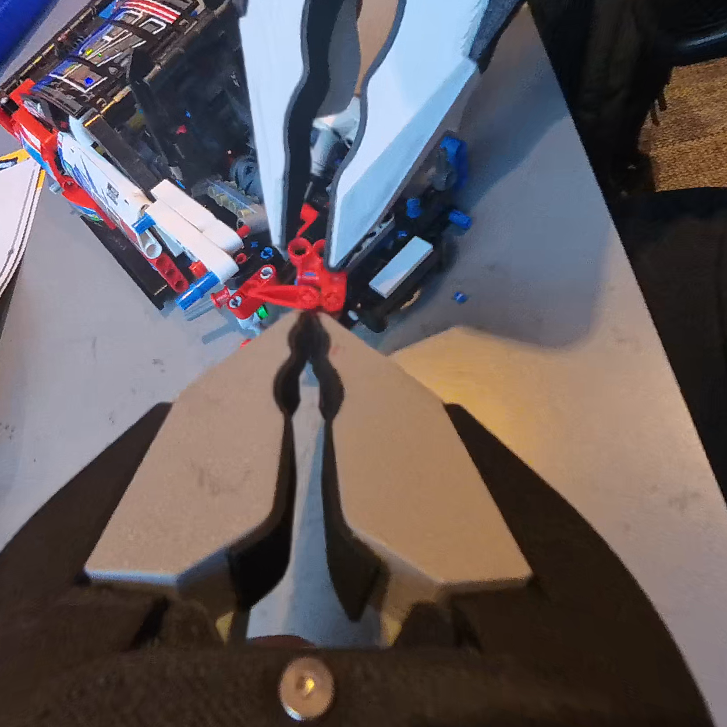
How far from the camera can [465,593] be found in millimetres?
65

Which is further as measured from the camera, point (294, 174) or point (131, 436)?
point (294, 174)

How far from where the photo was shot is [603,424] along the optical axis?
0.506 feet

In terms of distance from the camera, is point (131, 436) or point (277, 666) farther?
point (131, 436)

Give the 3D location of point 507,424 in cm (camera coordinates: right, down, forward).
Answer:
(4.6, 2.0, 16.0)

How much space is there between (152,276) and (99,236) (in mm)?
55

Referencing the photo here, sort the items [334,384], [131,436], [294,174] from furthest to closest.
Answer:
[294,174] > [334,384] > [131,436]

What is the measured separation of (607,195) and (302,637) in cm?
98.2

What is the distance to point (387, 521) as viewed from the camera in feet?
0.240

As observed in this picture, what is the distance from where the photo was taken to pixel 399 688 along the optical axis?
0.166ft

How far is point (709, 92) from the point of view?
1031 millimetres

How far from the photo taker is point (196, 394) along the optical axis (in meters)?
0.094

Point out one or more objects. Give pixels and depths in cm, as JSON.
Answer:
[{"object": "red connector", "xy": [298, 285], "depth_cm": 15.0}]

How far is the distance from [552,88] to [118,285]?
22.7 cm

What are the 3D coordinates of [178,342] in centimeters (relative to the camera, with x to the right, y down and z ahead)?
(-8.6, -1.0, 20.8)

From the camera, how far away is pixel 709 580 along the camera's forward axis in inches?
5.22

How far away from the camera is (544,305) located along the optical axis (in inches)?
6.89

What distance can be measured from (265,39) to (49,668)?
14.7cm
